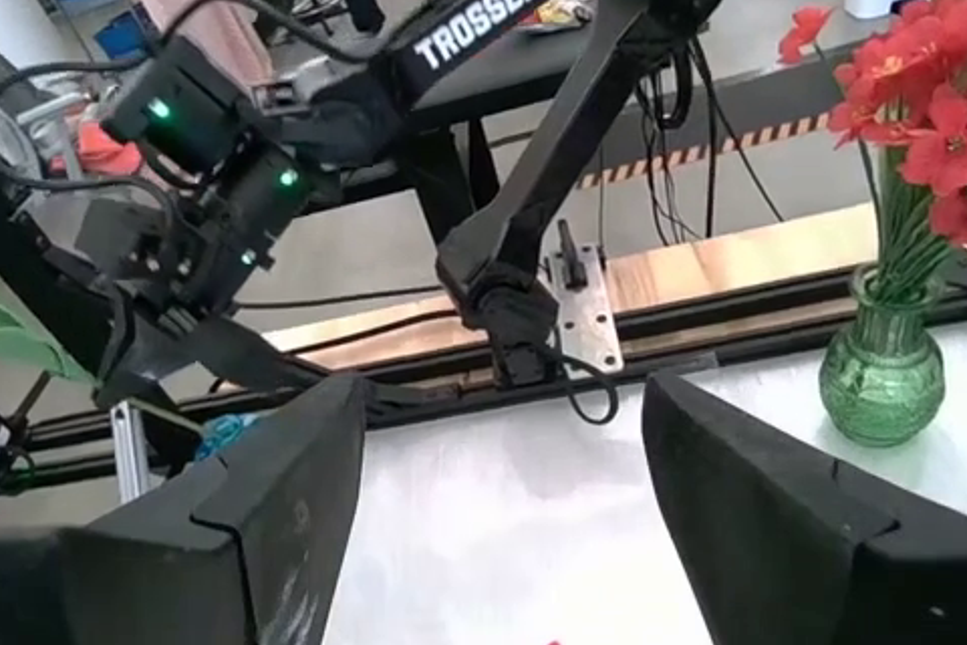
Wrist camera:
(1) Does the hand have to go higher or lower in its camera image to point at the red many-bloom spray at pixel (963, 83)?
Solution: up
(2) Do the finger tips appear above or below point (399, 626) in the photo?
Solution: above
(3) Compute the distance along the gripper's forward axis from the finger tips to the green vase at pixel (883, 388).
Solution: 280 mm
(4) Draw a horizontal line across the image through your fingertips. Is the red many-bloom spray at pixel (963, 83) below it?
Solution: no
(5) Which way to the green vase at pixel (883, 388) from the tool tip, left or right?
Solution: right
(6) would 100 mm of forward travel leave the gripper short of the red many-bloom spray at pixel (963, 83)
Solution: yes
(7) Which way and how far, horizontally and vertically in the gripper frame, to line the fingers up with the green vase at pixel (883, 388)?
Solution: right by 279 mm; down by 153 mm
